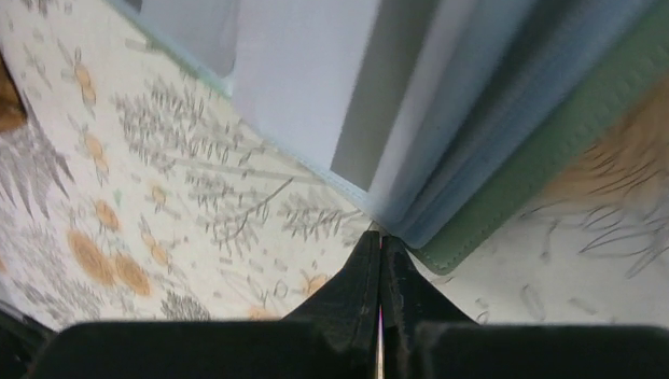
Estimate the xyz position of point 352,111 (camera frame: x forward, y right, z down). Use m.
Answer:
(0.122, 0.005, -0.020)

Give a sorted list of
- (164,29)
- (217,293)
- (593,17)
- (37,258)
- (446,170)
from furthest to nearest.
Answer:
1. (37,258)
2. (217,293)
3. (164,29)
4. (446,170)
5. (593,17)

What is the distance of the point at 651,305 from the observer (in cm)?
11.0

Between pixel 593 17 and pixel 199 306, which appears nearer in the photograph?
pixel 593 17

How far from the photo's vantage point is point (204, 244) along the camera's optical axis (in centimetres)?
21.7

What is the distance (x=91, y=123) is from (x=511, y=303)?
0.20m

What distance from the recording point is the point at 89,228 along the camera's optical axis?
10.98 inches

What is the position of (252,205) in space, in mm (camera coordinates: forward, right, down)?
(184, -31, 6)

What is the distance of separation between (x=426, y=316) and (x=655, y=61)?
66mm

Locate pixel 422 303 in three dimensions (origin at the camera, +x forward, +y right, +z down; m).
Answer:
(0.088, 0.017, 0.022)

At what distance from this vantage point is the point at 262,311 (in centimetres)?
21.6

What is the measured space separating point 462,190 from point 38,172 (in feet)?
0.85

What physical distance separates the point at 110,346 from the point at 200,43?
13.2 cm

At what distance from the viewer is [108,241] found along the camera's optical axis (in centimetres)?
27.3

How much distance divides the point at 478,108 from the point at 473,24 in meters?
0.02

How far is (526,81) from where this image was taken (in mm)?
97

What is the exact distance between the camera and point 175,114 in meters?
0.18

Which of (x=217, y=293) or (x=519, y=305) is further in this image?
(x=217, y=293)

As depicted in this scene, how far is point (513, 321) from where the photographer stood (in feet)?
0.45

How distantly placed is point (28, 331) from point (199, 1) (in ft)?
1.40

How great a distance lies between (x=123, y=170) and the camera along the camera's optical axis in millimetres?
227

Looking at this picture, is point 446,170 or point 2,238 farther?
point 2,238

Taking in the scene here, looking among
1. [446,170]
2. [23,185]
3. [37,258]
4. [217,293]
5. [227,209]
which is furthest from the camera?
[37,258]
